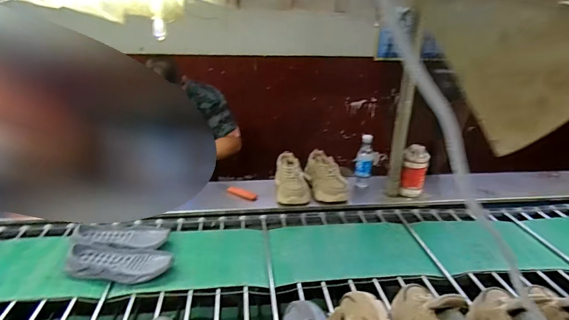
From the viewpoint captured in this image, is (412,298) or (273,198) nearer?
(412,298)

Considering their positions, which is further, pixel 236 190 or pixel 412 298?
pixel 236 190

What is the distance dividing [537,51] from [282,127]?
2.474 m

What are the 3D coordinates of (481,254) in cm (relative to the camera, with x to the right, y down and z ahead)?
(59.8, 28.6, 116.3)

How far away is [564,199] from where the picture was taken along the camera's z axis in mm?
1495

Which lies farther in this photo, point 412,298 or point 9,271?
point 9,271

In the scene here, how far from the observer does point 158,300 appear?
0.954m

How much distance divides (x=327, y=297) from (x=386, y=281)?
17.5 cm

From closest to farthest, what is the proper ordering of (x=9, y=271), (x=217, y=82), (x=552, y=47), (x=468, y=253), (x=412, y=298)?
(x=552, y=47), (x=412, y=298), (x=9, y=271), (x=468, y=253), (x=217, y=82)

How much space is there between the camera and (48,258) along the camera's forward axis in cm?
104.6

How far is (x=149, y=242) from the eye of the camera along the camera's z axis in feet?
3.676

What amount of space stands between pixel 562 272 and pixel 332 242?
2.167 feet

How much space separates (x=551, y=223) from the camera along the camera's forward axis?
1.433 m

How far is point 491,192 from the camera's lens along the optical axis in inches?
61.43

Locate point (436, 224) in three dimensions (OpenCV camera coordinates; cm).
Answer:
(52.9, 22.5, 133.4)

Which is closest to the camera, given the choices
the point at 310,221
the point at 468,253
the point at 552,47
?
the point at 552,47

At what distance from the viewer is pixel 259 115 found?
8.806 ft

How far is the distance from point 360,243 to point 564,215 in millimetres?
862

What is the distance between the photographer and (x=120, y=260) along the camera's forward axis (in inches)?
40.24

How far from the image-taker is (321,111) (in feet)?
9.002

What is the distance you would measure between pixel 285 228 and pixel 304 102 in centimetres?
158.3

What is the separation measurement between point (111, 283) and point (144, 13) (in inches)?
31.79

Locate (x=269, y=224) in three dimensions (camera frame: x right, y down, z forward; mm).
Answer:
(-50, 217, 1296)
